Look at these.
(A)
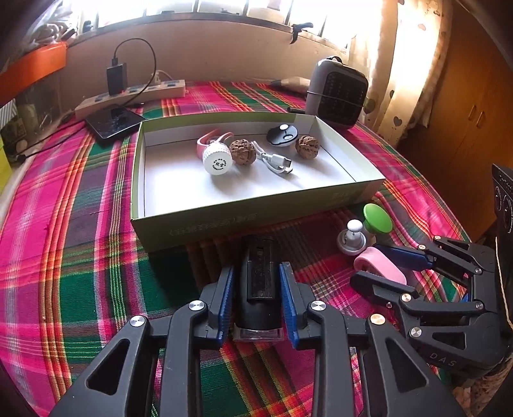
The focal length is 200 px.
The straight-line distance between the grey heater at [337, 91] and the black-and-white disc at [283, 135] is 6.6 in.
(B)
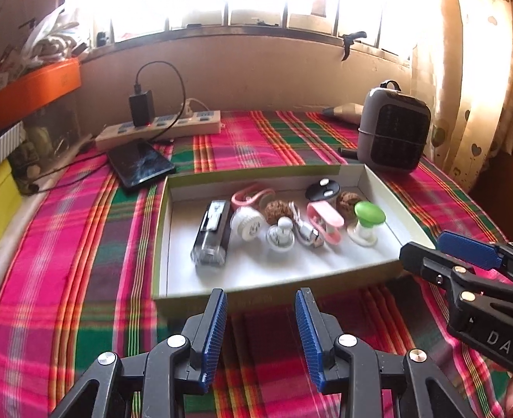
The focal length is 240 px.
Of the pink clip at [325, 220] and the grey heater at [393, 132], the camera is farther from the grey heater.
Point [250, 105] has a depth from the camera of 22.2 in.
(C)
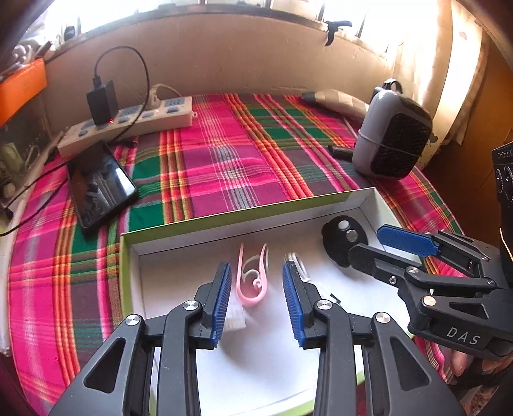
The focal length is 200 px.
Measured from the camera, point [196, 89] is 14.0 in away.
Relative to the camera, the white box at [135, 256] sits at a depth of 5.3 in.
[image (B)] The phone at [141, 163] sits 12.6 in from the camera.
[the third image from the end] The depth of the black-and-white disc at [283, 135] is 9.0 in.
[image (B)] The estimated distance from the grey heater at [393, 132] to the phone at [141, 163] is 14.6 in.
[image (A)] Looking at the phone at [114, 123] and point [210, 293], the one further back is the phone at [114, 123].
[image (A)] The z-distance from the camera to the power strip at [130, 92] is 10.9 in.
